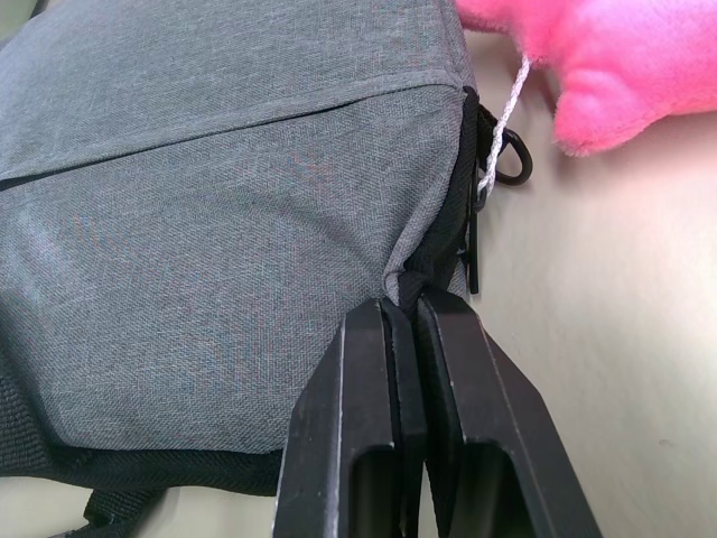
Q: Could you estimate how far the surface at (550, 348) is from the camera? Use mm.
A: 122mm
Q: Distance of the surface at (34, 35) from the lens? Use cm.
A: 19.8cm
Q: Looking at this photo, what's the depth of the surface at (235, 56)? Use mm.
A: 142mm
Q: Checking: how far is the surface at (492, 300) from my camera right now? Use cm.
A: 13.0cm
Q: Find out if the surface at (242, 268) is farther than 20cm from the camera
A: no
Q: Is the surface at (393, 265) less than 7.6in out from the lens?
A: yes
